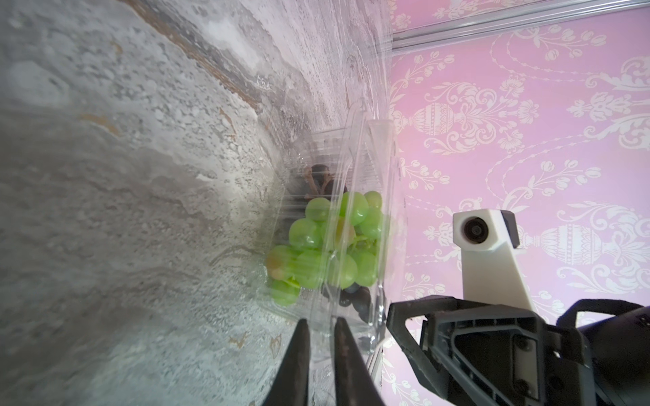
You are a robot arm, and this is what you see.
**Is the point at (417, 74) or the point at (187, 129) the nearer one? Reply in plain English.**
The nearer to the camera, of the point at (417, 74) and the point at (187, 129), is the point at (187, 129).

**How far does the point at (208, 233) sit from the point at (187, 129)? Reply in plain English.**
Measured point to point, the point at (187, 129) and the point at (208, 233) are 1.7 inches apart.

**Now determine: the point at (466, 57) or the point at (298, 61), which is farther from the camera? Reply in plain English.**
Of the point at (466, 57) and the point at (298, 61), the camera is farther from the point at (466, 57).

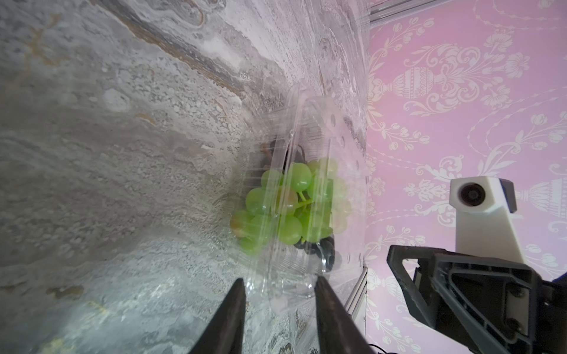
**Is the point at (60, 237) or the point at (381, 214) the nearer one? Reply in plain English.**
The nearer to the camera, of the point at (60, 237) and the point at (381, 214), is the point at (60, 237).

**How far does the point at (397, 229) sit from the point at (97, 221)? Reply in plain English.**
Measured point to point, the point at (97, 221) and the point at (397, 229) are 26.4 inches apart.

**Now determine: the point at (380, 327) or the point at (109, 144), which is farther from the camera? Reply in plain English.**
Of the point at (380, 327) and the point at (109, 144), the camera is farther from the point at (380, 327).

